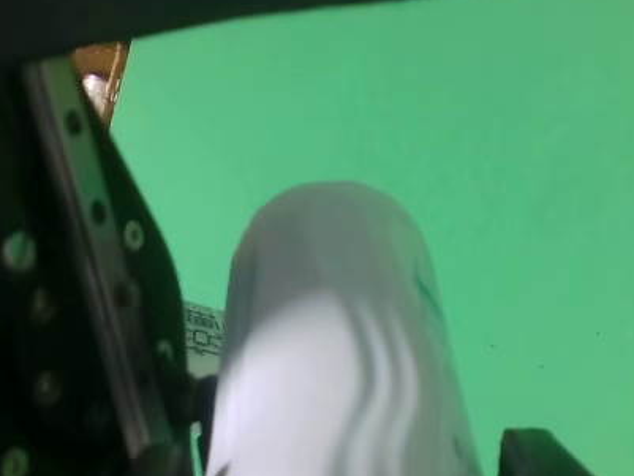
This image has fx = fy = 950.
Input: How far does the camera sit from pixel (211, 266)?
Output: Approximately 601 millimetres
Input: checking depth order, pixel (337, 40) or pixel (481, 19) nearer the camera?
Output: Pixel (481, 19)
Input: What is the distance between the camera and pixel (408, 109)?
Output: Approximately 487 millimetres
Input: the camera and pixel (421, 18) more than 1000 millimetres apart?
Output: No
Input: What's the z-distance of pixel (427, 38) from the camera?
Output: Approximately 492 millimetres
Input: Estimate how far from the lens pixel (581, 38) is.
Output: Approximately 405 millimetres
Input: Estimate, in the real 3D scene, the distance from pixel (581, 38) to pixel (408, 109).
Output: Approximately 106 millimetres
